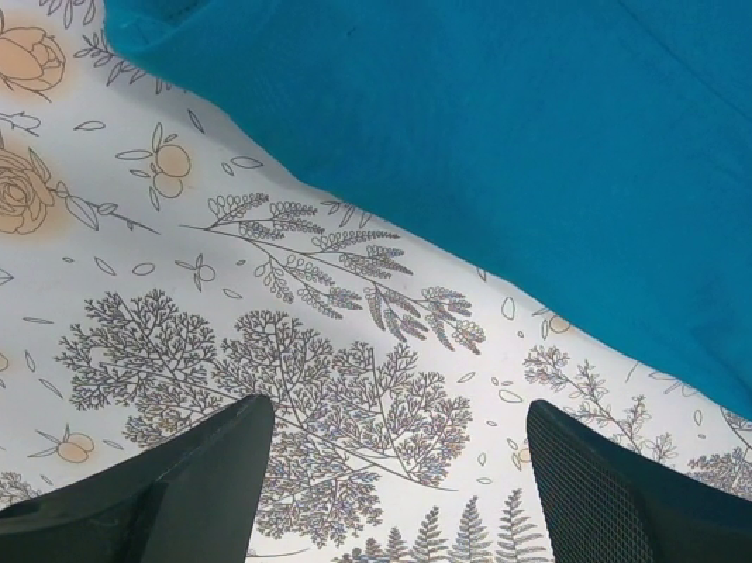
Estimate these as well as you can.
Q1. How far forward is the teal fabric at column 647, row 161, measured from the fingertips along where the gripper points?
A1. The approach depth from the fingertips to the teal fabric is about 0.074 meters.

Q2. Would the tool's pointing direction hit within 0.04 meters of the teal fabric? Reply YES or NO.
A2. NO

